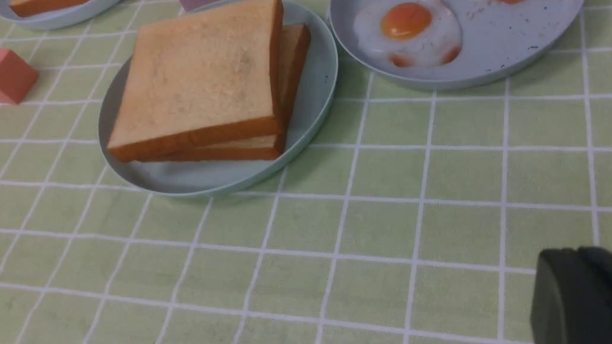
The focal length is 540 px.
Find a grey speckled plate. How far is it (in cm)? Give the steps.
Position in the image: (511, 31)
Opposite edges: (330, 12), (578, 12)
Apparent span = 578 − 330 = 248 px
Actual span ≈ 17.8 cm
Depth = focal length × actual span ÷ apparent span = 540 × 17.8 ÷ 248 = 38.8 cm
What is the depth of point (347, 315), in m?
0.302
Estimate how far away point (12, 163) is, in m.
0.436
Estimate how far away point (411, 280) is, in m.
0.304
